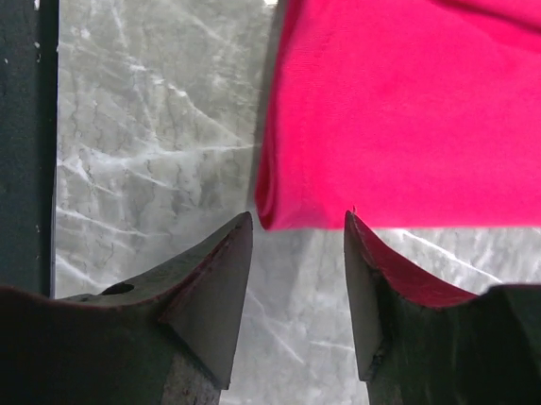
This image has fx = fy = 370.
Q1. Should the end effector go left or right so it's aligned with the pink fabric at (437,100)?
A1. Right

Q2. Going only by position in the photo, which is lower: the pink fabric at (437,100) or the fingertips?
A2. The fingertips

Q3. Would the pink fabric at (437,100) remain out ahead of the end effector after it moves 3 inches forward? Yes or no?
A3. No

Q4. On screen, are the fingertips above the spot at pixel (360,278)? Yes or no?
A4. Yes

